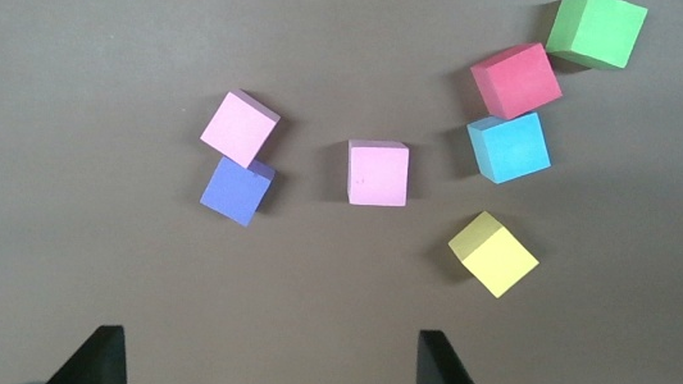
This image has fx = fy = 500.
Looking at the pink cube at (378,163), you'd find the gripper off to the left in this shot.
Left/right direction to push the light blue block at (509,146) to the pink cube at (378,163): left.
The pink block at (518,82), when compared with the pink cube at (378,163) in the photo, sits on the right.
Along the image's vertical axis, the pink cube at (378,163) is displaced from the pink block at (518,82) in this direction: down.
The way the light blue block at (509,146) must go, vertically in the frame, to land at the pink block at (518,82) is up.
